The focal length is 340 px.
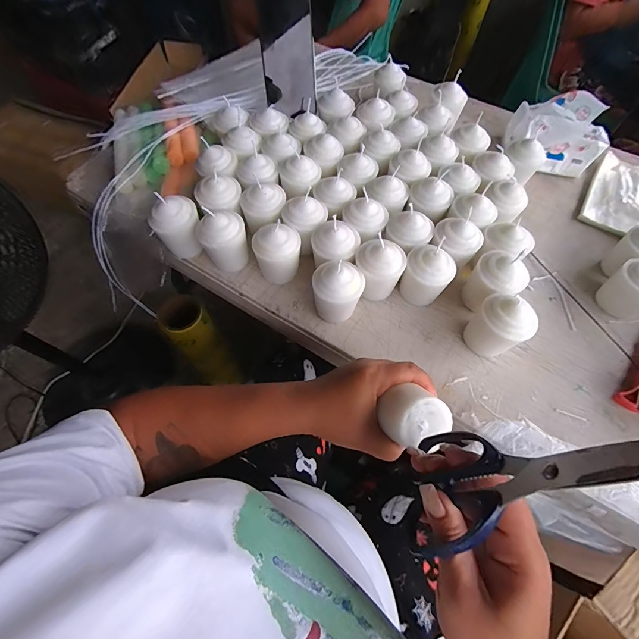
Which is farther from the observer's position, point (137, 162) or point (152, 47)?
point (152, 47)

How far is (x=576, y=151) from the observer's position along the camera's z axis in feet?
1.746

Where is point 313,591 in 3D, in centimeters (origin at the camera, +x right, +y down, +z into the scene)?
(-0.4, 17.4, 21.9)

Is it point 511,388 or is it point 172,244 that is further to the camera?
point 172,244

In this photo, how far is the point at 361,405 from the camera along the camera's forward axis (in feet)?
0.965

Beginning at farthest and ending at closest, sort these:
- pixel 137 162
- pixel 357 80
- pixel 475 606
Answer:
pixel 357 80
pixel 137 162
pixel 475 606

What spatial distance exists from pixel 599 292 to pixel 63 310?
1500 millimetres

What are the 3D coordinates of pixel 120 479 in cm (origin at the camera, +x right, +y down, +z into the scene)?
(-15.6, 12.6, 26.9)

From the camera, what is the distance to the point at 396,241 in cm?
42.5

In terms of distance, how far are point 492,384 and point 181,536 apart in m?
0.340

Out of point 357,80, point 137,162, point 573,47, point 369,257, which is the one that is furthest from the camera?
point 573,47

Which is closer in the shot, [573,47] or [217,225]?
[217,225]

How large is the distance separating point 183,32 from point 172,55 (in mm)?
100

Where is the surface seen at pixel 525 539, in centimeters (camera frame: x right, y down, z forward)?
(11.6, 12.4, 19.3)

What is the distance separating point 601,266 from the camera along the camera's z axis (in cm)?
47.7

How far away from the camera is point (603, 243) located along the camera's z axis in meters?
0.498

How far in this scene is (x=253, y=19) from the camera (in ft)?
4.427

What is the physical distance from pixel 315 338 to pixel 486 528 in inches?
10.44

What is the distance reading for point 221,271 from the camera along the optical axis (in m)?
0.451

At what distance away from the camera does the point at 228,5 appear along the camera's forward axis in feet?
4.148

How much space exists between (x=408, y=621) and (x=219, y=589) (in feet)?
0.929

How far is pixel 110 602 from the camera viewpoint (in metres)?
0.163

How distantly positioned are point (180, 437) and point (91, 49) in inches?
62.96
